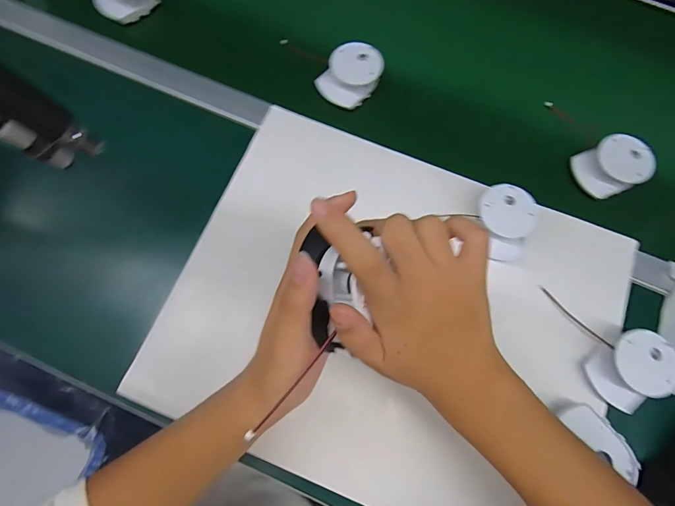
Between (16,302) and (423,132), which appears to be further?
(423,132)

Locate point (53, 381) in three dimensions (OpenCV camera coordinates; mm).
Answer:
(-476, 216, 633)

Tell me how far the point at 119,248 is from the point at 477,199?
0.620 metres

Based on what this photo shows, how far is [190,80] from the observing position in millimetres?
800

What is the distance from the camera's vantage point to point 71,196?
0.596 m

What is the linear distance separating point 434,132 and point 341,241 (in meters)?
0.898

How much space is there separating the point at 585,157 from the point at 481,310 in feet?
1.113

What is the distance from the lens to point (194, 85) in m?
0.798

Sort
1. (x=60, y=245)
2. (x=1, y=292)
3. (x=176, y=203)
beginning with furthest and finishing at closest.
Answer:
(x=176, y=203)
(x=60, y=245)
(x=1, y=292)

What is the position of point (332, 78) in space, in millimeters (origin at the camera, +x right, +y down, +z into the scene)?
(-6, -226, 489)

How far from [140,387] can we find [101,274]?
36.4cm

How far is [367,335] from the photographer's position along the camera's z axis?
0.230m

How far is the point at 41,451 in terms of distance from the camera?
805 millimetres

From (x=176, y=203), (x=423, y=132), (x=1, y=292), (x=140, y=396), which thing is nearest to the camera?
(x=140, y=396)

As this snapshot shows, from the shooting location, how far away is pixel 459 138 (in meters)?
1.018

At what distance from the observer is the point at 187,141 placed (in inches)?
28.49

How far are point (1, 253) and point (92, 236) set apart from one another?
0.421 ft

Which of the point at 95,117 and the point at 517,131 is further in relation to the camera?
the point at 517,131

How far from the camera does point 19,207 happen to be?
1.757 feet

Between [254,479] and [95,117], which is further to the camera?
[95,117]

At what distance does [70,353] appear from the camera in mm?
654

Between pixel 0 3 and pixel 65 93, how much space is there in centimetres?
20.6

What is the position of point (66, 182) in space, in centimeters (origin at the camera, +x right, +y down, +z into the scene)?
(-41.6, -10.9, 57.9)
